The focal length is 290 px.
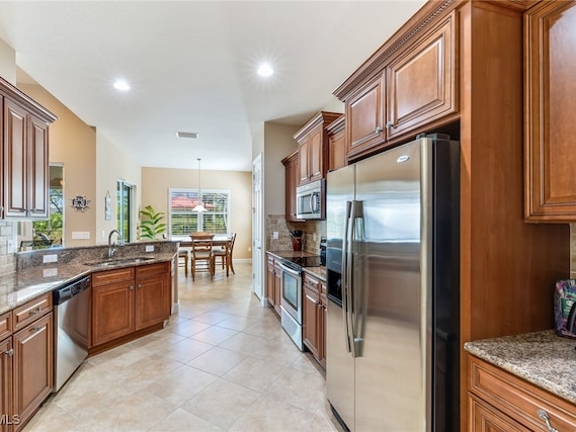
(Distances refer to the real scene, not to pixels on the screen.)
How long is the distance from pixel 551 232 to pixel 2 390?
9.81 ft

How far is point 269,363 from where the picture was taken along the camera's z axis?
9.18 feet

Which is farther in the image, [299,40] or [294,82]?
[294,82]

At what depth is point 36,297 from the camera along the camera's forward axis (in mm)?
1877

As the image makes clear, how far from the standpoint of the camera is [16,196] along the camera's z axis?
85.3 inches

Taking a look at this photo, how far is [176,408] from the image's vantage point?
6.88 feet

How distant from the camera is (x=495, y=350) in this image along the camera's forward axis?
121 cm

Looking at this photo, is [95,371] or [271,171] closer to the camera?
[95,371]

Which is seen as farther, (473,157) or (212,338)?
(212,338)

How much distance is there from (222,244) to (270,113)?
393cm

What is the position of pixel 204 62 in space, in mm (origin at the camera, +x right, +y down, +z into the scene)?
(-808, -1487, 2768)

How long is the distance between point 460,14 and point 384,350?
5.31 feet

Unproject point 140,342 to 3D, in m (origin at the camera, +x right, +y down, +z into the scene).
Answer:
(-1.68, 1.43, 3.21)

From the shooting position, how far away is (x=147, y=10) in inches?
81.0

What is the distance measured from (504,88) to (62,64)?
142 inches

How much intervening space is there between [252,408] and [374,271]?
1436 millimetres

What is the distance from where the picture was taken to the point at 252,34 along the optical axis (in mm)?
2365

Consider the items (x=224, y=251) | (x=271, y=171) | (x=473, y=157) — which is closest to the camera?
(x=473, y=157)

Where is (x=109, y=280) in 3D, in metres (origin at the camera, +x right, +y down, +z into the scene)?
(-1.84, 0.67, 2.90)

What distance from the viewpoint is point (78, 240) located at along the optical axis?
468 centimetres

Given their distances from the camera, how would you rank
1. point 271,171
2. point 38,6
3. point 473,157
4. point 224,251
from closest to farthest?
point 473,157, point 38,6, point 271,171, point 224,251

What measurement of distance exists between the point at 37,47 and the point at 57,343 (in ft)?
8.23

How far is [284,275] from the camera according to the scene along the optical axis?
349cm
